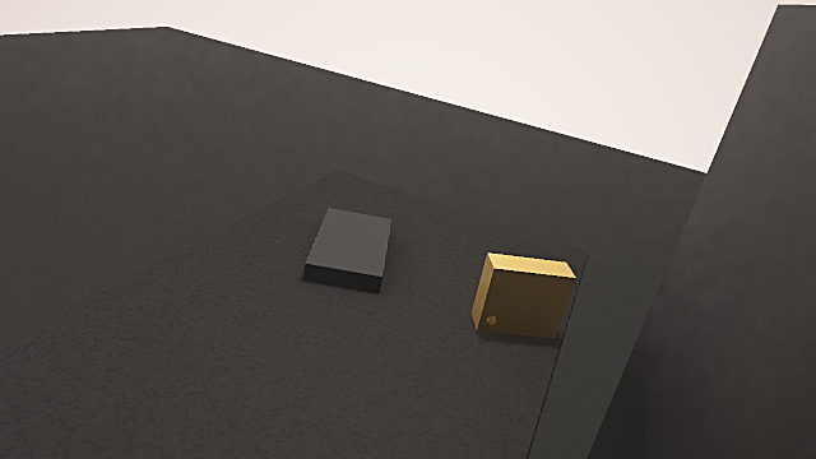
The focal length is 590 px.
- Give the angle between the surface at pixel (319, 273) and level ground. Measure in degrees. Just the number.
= 89
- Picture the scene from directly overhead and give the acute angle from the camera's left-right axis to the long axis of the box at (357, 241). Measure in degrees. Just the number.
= 88
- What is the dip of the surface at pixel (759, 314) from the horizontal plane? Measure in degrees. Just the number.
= 90
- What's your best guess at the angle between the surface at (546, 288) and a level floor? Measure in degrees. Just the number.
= 90
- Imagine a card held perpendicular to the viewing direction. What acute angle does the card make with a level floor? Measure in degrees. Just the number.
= 65
